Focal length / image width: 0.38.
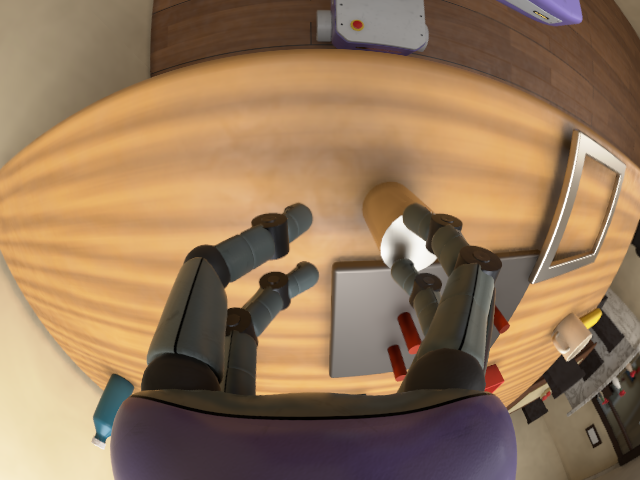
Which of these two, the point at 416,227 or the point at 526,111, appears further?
the point at 526,111

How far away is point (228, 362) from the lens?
7.8 cm

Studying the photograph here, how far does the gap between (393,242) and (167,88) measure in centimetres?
20.4

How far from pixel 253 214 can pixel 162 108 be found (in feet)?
0.40

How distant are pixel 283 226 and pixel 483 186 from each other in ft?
0.64

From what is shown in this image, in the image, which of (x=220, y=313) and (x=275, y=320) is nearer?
(x=220, y=313)

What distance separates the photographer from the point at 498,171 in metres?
0.18

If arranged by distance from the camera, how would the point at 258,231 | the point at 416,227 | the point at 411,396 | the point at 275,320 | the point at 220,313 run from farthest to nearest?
the point at 275,320
the point at 416,227
the point at 258,231
the point at 220,313
the point at 411,396

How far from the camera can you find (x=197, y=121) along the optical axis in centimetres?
15.3

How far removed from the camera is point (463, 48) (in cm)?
77.1

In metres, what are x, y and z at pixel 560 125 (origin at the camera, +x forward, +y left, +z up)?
(0.148, -0.267, 0.127)

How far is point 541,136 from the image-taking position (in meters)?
0.16

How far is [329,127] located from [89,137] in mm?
234

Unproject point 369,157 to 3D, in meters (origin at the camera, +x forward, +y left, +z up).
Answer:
(0.175, -0.038, 0.063)

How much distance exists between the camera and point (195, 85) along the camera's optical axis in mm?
139

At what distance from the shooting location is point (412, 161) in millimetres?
176

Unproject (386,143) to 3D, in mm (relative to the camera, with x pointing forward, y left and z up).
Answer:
(169, -51, 74)

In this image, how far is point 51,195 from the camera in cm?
16.2

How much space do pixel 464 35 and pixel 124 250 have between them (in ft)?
4.88

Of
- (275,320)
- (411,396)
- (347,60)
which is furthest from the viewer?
(275,320)

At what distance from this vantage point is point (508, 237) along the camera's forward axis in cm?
21.6

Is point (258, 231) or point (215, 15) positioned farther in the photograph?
point (215, 15)

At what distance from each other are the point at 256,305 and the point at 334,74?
157 millimetres
